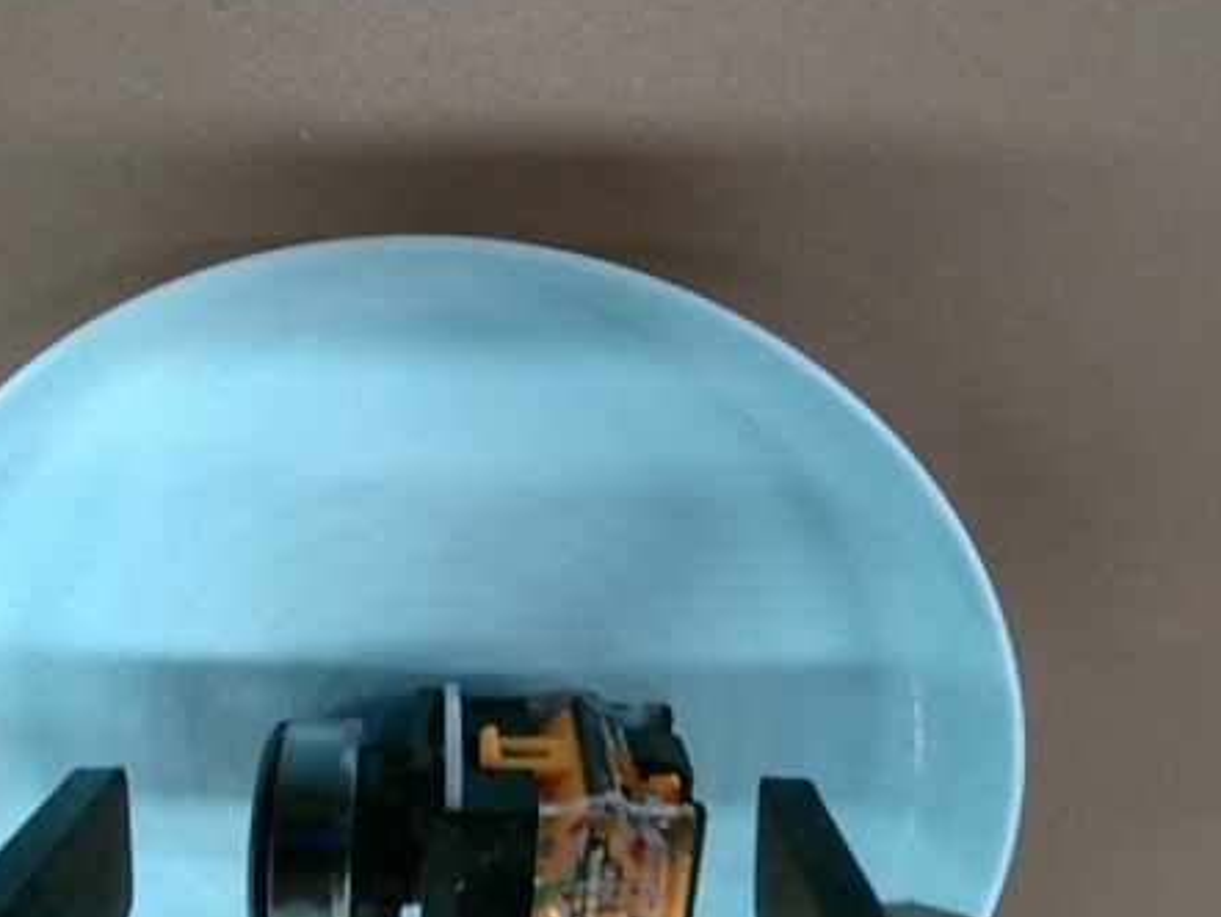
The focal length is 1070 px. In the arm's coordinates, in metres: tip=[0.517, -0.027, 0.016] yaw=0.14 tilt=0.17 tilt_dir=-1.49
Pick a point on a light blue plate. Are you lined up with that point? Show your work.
Light blue plate: pixel (330, 476)
Spot straight below the gripper: (453, 802)
Gap right in the picture ≈ -0.020 m
Gap up in the picture ≈ 0.045 m
Picture right, in the arm's axes = (cos(yaw), sin(yaw)) = (cos(0.14), sin(0.14)) = (0.990, 0.140)
Picture up, in the arm's axes = (-sin(yaw), cos(yaw)) = (-0.140, 0.990)
Move = gap right × picture right + gap up × picture up = -0.020 × (0.990, 0.140) + 0.045 × (-0.140, 0.990) = (-0.026, 0.042) m
Goal = tip + move = (0.517, -0.027) + (-0.026, 0.042) = (0.491, 0.015) m
Length of the move = √((-0.026)² + 0.042²) = 0.049 m
Lined up (within 0.02 m)? 0.049 ≥ 0.02, so no
